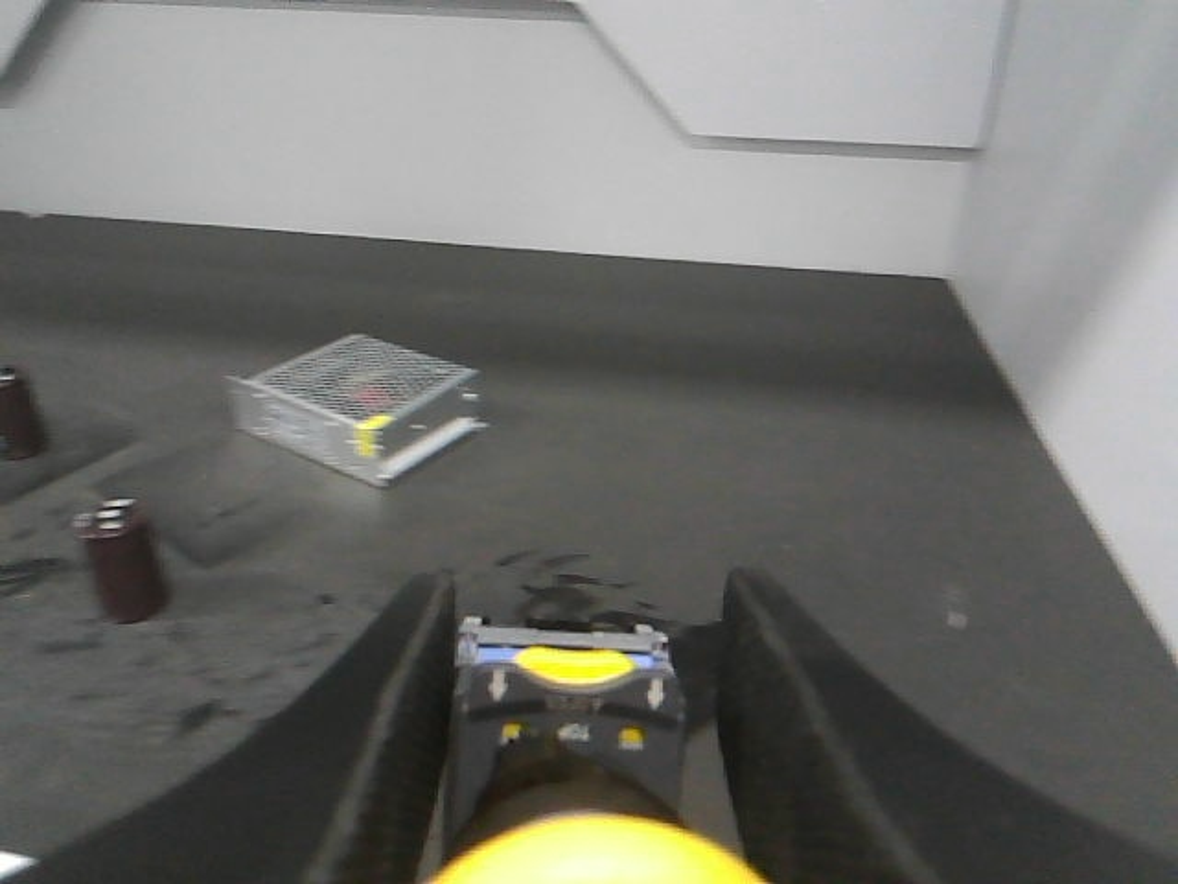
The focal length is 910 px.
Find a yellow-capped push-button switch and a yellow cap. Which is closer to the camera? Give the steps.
Yellow-capped push-button switch: pixel (558, 663), depth ≈ 10.8 cm
Yellow cap: pixel (575, 848), depth ≈ 7.1 cm
Depths: 7.1 < 10.8
Answer: yellow cap
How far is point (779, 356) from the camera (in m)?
0.736
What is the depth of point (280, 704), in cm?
39.2
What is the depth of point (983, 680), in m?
0.415
